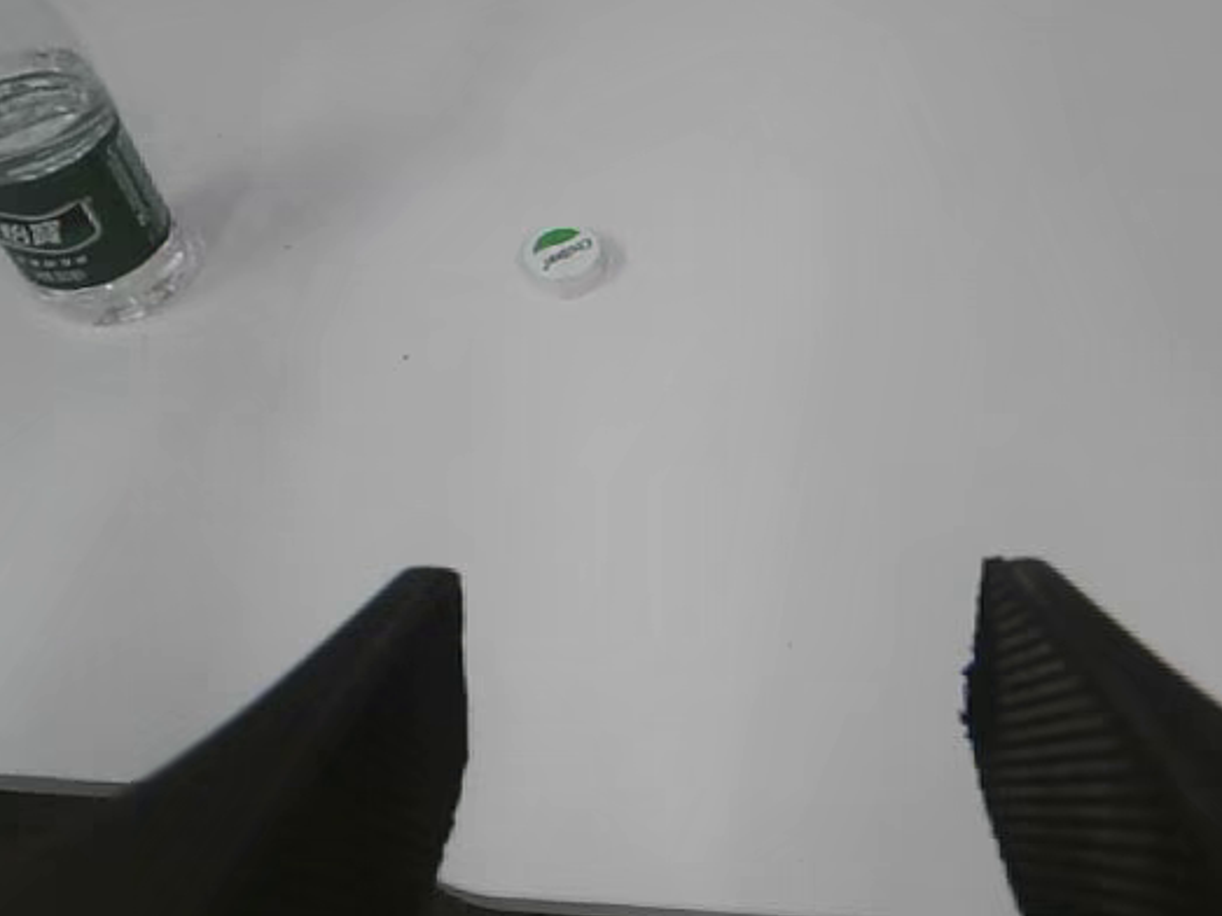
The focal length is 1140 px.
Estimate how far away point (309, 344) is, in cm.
43.7
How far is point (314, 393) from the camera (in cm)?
42.5
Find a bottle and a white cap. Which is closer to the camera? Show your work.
Bottle: pixel (71, 204), depth ≈ 40.2 cm
White cap: pixel (566, 258), depth ≈ 46.5 cm
Comparison: 40.2 < 46.5
Answer: bottle
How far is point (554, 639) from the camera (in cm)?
37.8
